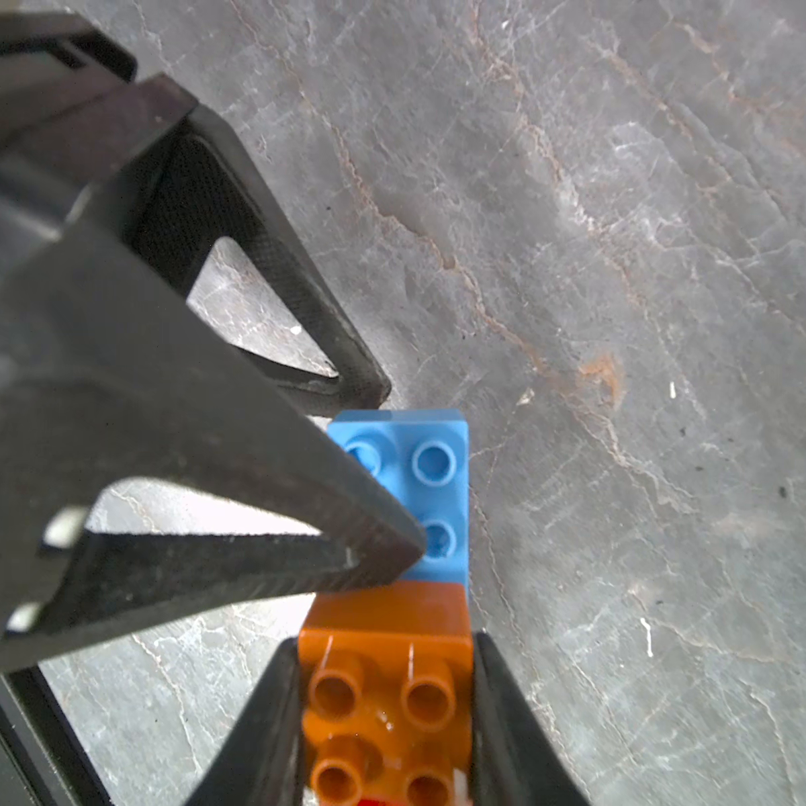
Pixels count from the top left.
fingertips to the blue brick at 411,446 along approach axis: 0.021 meters.
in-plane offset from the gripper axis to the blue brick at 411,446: Right 0.005 meters, then up 0.036 meters.
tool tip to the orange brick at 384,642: 0.017 meters.
